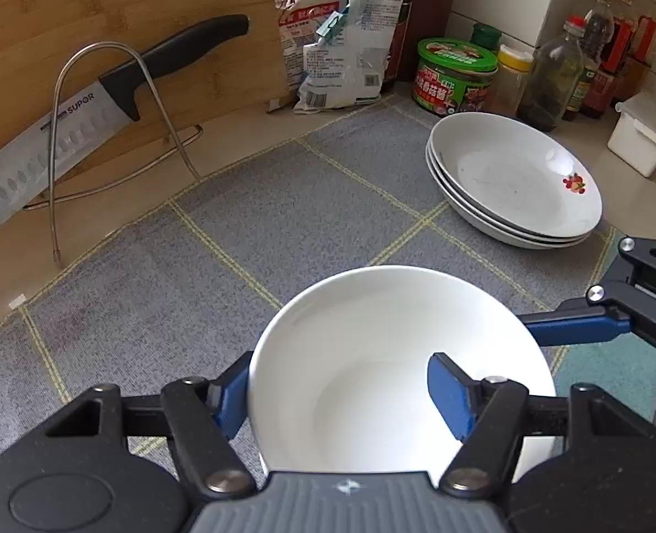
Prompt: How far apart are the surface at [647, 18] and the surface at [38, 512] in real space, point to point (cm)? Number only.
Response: 96.5

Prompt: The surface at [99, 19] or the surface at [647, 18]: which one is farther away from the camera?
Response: surface at [647, 18]

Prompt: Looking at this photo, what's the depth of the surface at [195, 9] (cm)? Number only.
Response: 28.3

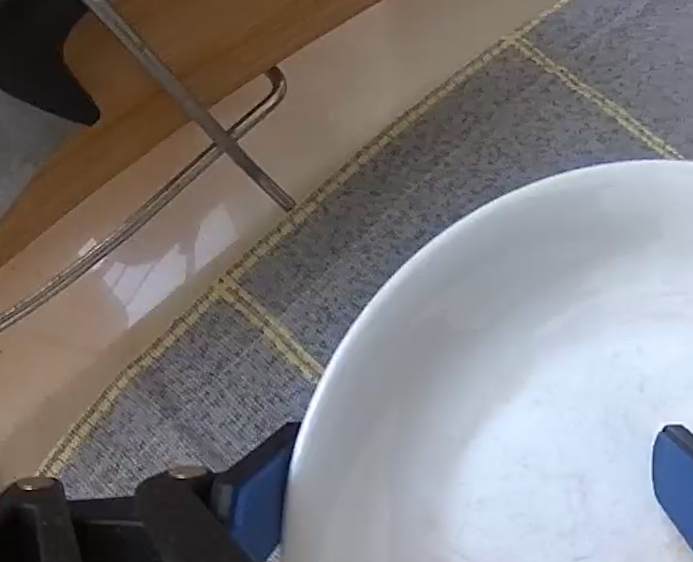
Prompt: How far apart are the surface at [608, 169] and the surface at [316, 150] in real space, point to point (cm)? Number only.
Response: 12.7

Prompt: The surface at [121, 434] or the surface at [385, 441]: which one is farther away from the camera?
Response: surface at [121, 434]

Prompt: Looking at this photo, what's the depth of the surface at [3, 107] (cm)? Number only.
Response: 15.0

